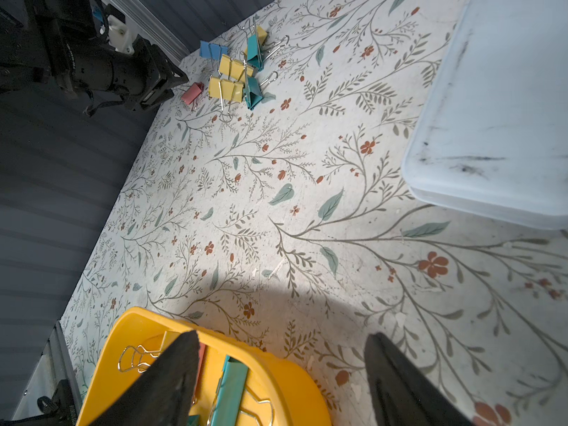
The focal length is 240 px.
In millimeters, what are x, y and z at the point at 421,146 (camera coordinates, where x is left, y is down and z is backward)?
(-89, -41, -154)

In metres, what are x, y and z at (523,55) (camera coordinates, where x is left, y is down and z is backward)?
(-0.136, -0.084, -0.135)

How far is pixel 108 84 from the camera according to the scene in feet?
1.128

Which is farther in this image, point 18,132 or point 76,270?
point 76,270

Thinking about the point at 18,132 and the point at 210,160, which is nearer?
the point at 210,160

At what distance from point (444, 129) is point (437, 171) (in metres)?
0.027

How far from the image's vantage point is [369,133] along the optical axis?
0.716 ft

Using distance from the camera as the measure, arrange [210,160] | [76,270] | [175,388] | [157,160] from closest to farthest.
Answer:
1. [175,388]
2. [210,160]
3. [157,160]
4. [76,270]

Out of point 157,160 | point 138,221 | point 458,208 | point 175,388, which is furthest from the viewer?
point 157,160

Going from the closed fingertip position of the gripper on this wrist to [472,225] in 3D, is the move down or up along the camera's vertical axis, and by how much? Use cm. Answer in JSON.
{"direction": "up", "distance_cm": 4.2}

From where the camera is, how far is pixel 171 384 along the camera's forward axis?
7.5 centimetres

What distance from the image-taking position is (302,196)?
242 mm

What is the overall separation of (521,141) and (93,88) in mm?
463

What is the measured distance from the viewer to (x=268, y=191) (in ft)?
0.901

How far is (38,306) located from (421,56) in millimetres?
847

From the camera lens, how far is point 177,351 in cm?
8.1

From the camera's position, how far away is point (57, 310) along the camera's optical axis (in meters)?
0.586

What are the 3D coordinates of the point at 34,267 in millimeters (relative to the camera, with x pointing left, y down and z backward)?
(568, 117, -546)

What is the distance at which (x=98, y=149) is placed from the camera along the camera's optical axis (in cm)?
60.2

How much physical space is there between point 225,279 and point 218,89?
0.868ft

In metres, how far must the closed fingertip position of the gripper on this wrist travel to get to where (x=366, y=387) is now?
0.097

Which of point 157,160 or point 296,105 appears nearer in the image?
point 296,105

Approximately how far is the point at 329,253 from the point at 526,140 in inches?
5.33

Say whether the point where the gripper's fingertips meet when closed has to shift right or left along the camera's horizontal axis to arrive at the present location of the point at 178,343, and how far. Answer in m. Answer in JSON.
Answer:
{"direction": "left", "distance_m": 0.038}

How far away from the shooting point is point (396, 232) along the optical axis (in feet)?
0.577

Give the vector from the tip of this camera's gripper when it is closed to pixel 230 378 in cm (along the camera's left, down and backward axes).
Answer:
(4.4, 7.9, -10.3)

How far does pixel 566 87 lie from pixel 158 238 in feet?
1.529
